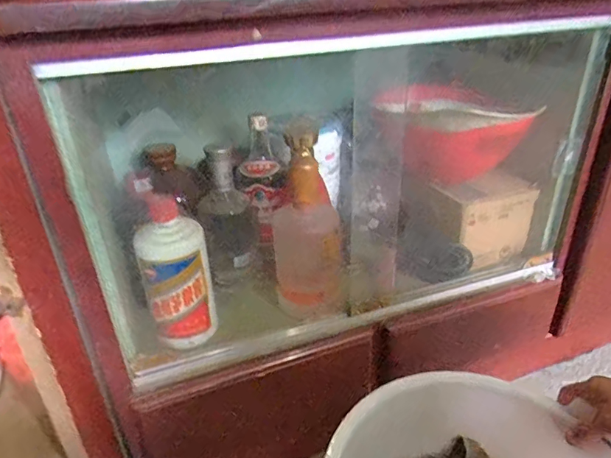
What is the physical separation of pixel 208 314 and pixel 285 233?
0.134m

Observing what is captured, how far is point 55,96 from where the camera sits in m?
0.369

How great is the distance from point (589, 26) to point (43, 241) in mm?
653

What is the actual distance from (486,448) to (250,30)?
0.511 metres

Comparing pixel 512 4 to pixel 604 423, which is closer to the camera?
pixel 604 423

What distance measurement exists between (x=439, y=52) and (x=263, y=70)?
26.3 centimetres

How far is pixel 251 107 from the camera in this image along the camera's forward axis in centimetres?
76.0

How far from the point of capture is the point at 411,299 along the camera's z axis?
61.5 cm

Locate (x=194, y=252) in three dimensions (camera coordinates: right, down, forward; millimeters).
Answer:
(-123, 27, 506)

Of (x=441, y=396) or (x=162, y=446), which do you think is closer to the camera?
(x=441, y=396)

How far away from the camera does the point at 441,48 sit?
60.4 cm

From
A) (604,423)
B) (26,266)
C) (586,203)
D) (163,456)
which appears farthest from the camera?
(586,203)

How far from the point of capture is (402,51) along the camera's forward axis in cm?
69.4

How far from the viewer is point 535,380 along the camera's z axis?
794 mm

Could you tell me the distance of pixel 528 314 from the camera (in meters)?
0.683

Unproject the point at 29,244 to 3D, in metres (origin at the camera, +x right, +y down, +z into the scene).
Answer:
(-0.225, 0.013, 0.372)

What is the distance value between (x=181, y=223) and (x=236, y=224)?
136mm

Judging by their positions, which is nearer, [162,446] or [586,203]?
[162,446]

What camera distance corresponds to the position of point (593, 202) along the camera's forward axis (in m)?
0.850

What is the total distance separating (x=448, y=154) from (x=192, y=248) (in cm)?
37.8

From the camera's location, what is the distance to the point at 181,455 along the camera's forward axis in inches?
24.54

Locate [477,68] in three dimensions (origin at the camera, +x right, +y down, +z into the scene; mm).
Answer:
(235, -218, 620)

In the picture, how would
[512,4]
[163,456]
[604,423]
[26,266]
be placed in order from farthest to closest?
[163,456] → [512,4] → [604,423] → [26,266]
